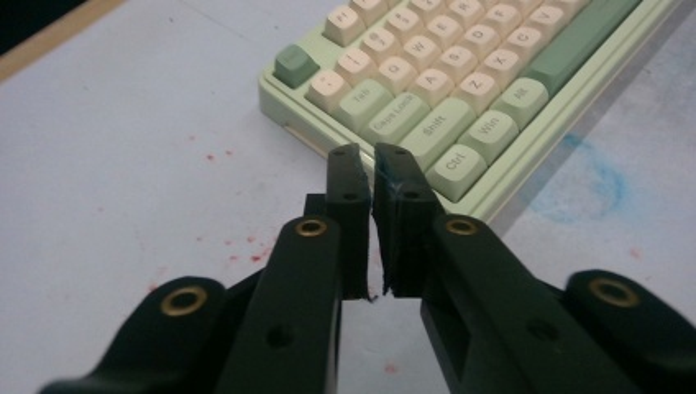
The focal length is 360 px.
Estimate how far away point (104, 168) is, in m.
0.228
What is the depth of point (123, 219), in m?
0.204
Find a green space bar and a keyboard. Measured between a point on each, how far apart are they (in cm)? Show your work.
Green space bar: pixel (562, 58), depth ~ 16.3 cm
Keyboard: pixel (462, 79), depth ~ 17.2 cm
Offset across the image ~ 4.4 cm
Depth offset = 17.2 - 16.3 = 0.9 cm
Total distance = sqrt(offset across the image**2 + depth offset**2) = sqrt(4.4**2 + 0.9**2) = 4.5 cm
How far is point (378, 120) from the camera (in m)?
0.164
